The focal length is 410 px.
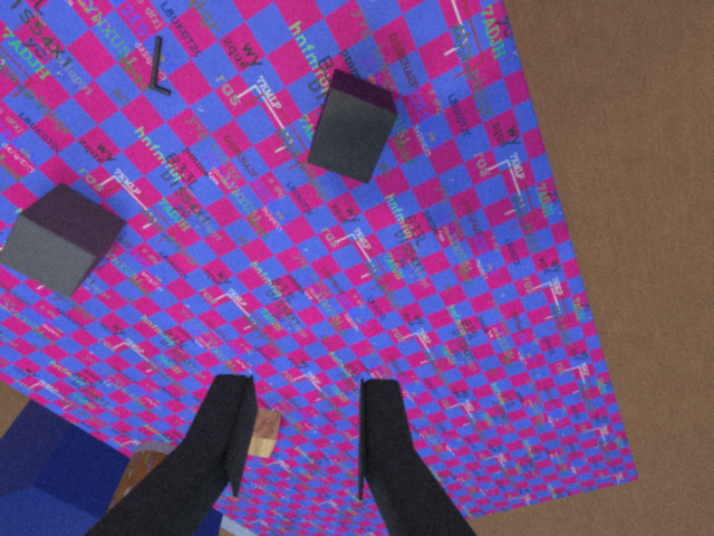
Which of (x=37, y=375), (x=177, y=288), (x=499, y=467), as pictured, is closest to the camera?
(x=177, y=288)

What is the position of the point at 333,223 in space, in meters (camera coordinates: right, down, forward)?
(-0.023, -0.042, 0.387)

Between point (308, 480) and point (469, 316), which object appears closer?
point (469, 316)

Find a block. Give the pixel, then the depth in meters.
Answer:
[353, 127], 0.273 meters

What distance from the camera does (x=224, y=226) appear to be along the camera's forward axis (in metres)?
0.388

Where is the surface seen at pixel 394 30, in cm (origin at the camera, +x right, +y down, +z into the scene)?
(2.7, -17.0, 29.3)

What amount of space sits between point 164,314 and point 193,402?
0.524ft

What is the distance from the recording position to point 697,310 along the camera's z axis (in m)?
1.686

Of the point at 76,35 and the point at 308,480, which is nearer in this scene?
the point at 76,35

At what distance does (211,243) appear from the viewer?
0.399 meters

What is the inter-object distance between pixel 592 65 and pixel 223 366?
48.81 inches

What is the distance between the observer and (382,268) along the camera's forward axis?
0.419 meters

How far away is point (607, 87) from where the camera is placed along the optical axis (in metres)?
1.172

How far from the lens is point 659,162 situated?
130.6 cm

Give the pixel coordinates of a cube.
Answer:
[60,239]

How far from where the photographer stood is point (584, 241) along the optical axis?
1482 millimetres

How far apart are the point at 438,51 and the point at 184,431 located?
1.890 feet

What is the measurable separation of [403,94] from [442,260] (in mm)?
166

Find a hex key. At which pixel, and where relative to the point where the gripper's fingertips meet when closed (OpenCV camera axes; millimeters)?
(155,68), offset (-136, -181, 194)

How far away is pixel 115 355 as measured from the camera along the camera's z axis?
493mm
